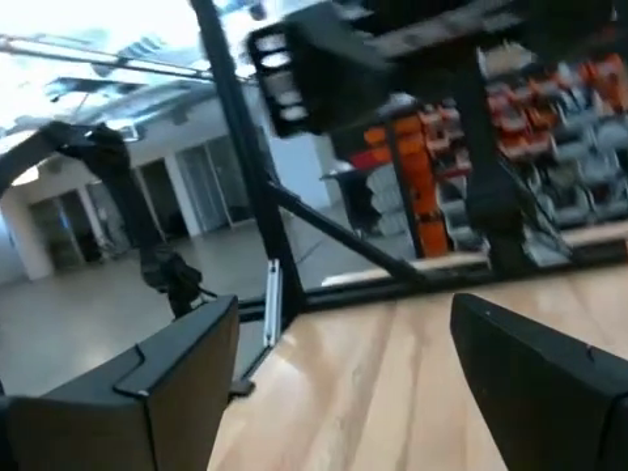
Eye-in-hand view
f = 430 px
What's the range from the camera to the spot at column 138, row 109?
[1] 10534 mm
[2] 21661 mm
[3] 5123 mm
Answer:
[3]
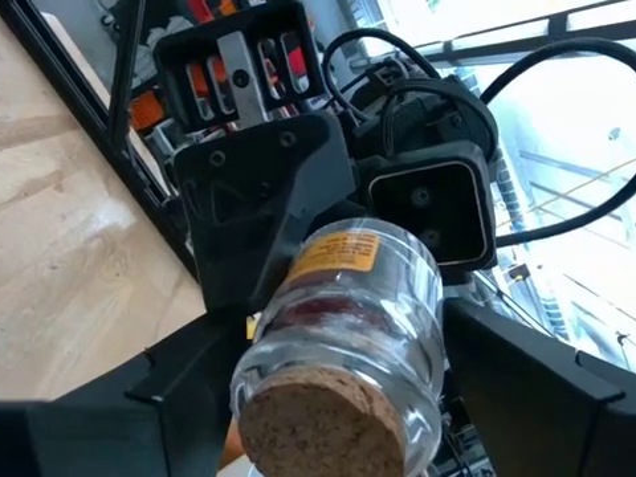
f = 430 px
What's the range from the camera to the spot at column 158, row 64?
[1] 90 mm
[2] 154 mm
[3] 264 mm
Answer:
[2]
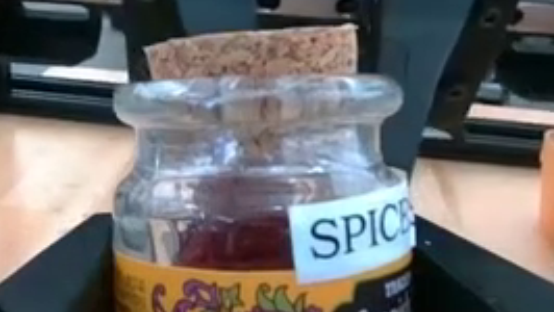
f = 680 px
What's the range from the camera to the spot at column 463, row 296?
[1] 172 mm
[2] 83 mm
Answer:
[2]
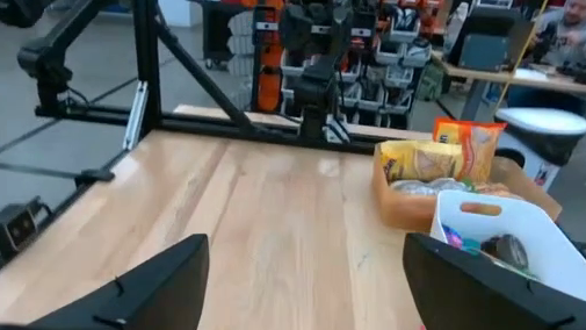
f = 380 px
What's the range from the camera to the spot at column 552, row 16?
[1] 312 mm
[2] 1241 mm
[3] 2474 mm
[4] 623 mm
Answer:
[3]
